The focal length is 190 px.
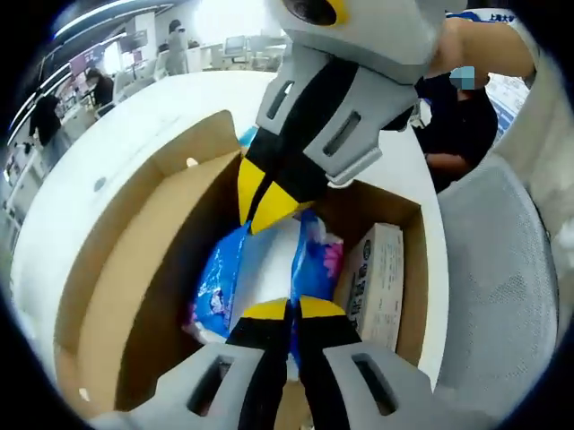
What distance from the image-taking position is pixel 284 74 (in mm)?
91

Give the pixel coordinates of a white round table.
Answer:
(117, 134)

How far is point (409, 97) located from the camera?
0.062 metres

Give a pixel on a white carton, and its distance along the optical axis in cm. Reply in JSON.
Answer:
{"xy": [375, 282], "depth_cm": 11.4}

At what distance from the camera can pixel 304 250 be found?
0.133 metres

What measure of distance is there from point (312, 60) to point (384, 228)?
131mm

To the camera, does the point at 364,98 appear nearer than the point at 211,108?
Yes

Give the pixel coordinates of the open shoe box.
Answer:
[134, 260]

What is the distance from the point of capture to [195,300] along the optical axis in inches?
4.19

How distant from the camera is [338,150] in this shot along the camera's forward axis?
86 millimetres

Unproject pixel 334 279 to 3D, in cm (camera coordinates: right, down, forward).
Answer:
(3.3, 5.5, 14.7)

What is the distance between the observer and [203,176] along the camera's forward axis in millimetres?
133

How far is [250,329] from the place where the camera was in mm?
71

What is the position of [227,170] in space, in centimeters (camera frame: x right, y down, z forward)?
(-4.9, -3.1, 13.0)

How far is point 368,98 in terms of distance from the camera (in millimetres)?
73

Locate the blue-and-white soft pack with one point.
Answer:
[260, 278]

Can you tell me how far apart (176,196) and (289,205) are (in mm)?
99

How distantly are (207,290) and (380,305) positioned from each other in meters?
0.114

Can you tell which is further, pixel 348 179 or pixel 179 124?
pixel 179 124

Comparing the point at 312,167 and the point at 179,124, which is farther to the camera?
the point at 179,124

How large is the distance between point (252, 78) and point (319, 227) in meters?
0.645
